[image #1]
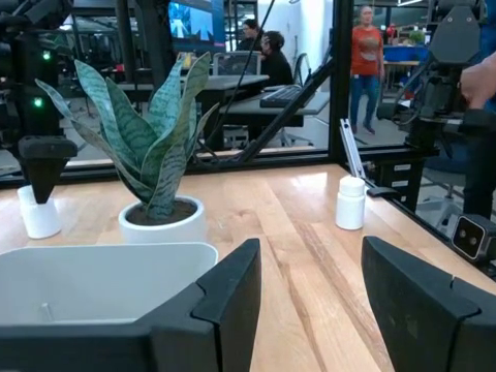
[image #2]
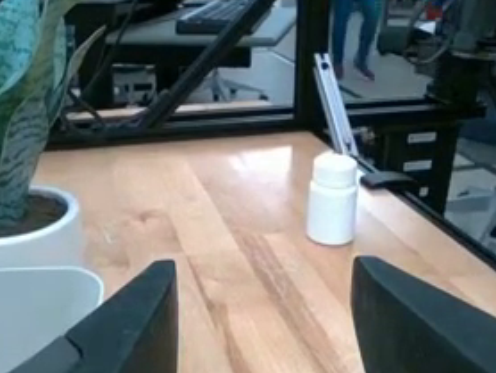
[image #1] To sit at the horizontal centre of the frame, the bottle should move left.
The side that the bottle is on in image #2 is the right.
